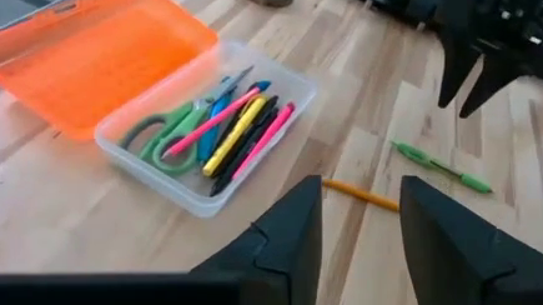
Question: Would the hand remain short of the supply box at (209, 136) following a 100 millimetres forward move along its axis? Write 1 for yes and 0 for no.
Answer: 1

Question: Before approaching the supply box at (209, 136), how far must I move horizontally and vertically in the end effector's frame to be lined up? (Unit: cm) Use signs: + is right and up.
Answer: (-13.2, -9.1)

